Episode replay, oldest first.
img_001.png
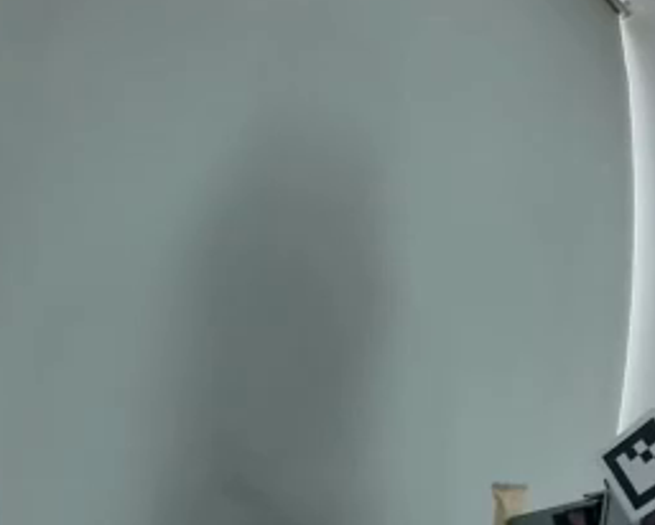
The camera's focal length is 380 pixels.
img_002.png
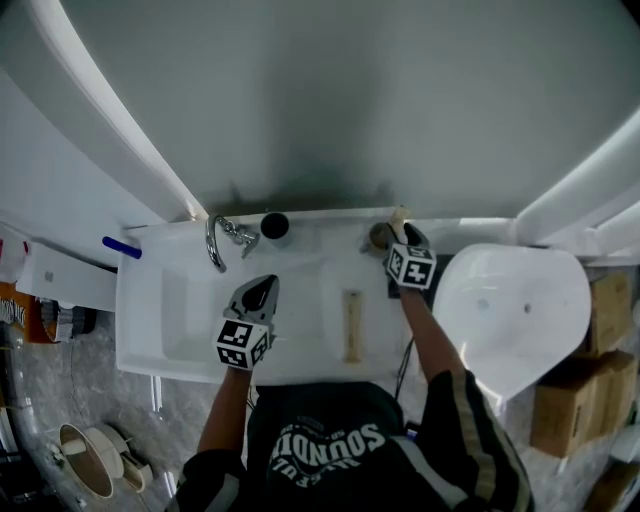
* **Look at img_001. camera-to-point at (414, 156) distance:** 23 inches
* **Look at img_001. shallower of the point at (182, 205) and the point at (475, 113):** the point at (182, 205)
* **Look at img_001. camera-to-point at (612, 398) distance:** 31 inches
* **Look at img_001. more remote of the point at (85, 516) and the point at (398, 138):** the point at (398, 138)
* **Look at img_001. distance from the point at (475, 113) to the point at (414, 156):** 7 inches
